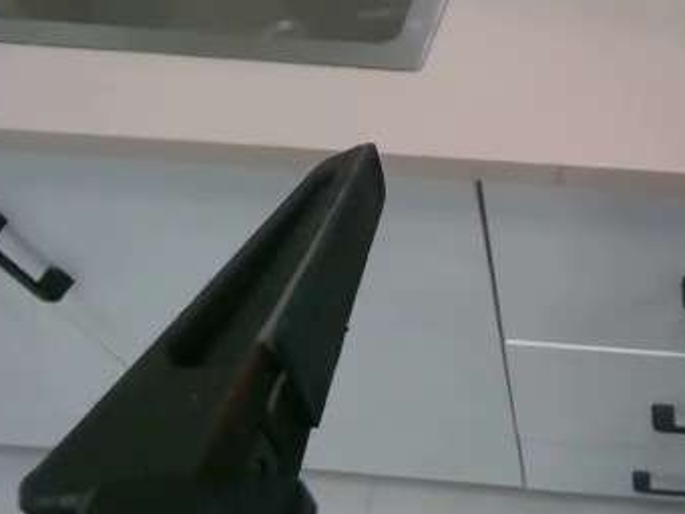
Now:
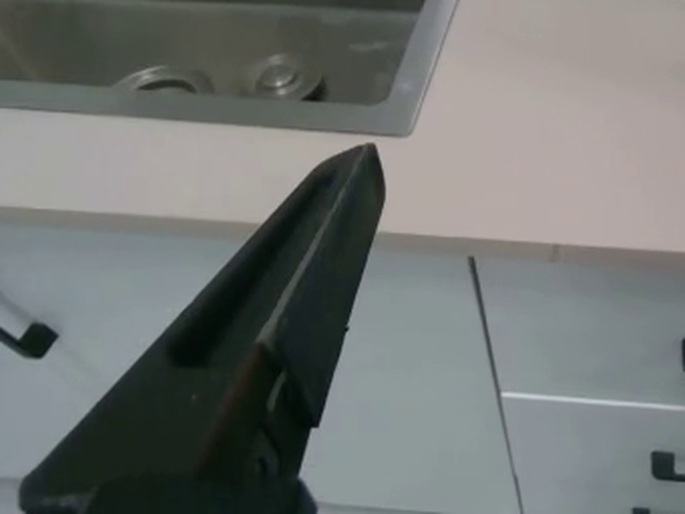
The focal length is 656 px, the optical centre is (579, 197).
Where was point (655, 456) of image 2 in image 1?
[656, 409]
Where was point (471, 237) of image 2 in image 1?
[478, 159]
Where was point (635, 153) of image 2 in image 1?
[637, 87]
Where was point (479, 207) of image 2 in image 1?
[486, 135]
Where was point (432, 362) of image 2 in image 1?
[439, 305]
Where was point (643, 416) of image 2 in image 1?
[645, 364]
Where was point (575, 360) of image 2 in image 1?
[578, 300]
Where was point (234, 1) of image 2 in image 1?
out of view
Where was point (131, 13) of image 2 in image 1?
out of view
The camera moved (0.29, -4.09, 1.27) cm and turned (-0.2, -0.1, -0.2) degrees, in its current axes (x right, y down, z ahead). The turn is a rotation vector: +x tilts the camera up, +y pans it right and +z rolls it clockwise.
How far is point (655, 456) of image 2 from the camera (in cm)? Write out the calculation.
In image 1: (656, 409)
Lens distortion: small
With the camera's turn undone = (656, 409) rotated by (0.2, 0.1, 0.2) degrees = (656, 407)
Shift in y = 407 - 456 = -49 px
Pixels from centre = 407 - 197 = 210 px
Depth = (focal length * move down - pixels from centre * move ahead) / shift = (656 * (-4.09) - 210 * 1.27) / (-49) = (-2683.04 - 266.7) / (-49) = -2949.74 / (-49) = 60.2 cm
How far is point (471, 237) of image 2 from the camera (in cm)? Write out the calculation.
In image 1: (478, 159)
Lens distortion: small
With the camera's turn undone = (478, 159) rotated by (0.2, 0.1, 0.2) degrees = (479, 156)
Shift in y = 156 - 237 = -81 px
Pixels from centre = 156 - 197 = -41 px
Depth = (focal length * move down - pixels from centre * move ahead) / shift = (656 * (-4.09) - (-41) * 1.27) / (-81) = (-2683.04 - (-52.07)) / (-81) = -2630.97 / (-81) = 32.5 cm
